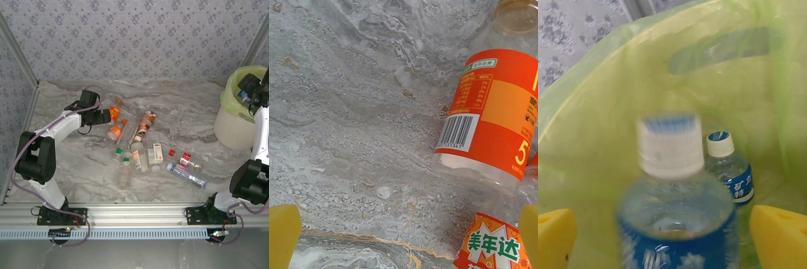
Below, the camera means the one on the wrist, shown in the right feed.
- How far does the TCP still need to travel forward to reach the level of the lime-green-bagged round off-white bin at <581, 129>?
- 7.7cm.
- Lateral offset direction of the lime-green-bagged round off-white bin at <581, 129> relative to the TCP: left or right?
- Left.
